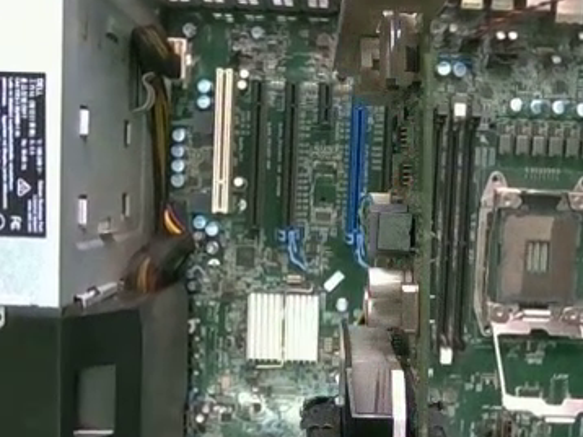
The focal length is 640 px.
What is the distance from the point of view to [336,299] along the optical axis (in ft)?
1.312

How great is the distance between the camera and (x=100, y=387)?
27.9 cm

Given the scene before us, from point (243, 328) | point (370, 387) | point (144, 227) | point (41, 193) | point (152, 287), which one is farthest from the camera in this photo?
point (243, 328)

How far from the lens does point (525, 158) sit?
390mm

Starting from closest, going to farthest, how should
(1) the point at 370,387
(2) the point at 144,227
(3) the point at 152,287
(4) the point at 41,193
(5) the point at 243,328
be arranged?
(1) the point at 370,387, (4) the point at 41,193, (3) the point at 152,287, (2) the point at 144,227, (5) the point at 243,328

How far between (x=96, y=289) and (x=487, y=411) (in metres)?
0.253

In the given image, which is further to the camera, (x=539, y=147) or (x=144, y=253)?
(x=539, y=147)

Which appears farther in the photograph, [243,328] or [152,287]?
[243,328]

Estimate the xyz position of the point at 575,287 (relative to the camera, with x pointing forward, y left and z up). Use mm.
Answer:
(390, -179, -44)

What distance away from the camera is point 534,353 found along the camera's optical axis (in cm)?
39.4

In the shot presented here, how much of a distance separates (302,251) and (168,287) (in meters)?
0.092

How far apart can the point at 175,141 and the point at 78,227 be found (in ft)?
0.418

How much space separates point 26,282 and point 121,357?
5.2 centimetres

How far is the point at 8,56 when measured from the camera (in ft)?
0.848

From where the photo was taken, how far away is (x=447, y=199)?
0.392m

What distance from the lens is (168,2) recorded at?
38.7cm

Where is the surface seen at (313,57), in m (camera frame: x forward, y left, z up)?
(0.396, -0.014, 0.098)

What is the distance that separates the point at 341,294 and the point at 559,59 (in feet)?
0.640

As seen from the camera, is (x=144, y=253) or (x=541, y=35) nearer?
(x=144, y=253)

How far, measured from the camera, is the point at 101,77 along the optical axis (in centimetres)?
30.5

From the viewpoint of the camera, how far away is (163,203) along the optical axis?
0.382m

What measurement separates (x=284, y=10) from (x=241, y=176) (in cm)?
10.4

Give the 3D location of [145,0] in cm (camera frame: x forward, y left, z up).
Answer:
(36.4, 8.0, 12.0)
